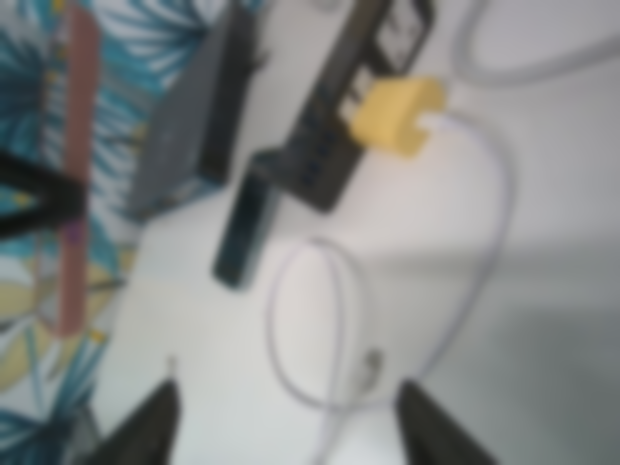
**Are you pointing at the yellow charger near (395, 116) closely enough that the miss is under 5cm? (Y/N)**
N

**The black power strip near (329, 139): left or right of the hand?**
right

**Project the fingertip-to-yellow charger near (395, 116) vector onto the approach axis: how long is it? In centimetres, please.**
11.4

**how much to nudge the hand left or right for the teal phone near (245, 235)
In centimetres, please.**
4.6 to the left

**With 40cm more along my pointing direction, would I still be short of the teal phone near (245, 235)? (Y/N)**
N

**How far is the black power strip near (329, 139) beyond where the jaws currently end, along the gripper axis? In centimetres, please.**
13.7

